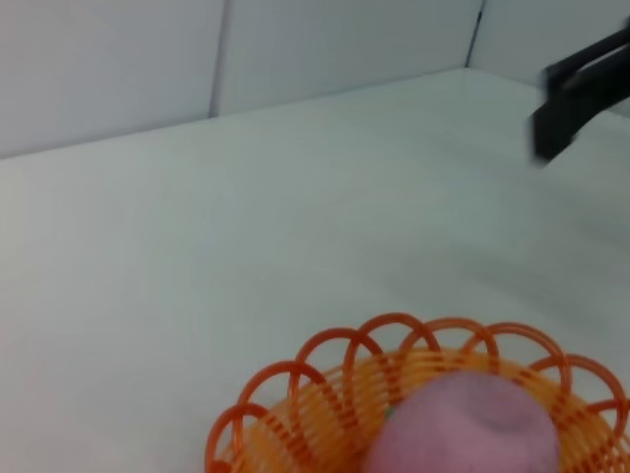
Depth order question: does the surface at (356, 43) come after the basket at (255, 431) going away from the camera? Yes
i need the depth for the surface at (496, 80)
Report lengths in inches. Approximately 34.5 in.
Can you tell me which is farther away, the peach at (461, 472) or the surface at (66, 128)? I'd go with the surface at (66, 128).
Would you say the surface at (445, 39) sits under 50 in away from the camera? Yes
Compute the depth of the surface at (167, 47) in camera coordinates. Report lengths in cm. About 56.0 cm from the camera.
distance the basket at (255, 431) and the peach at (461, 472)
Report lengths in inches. Close to 2.6 in.
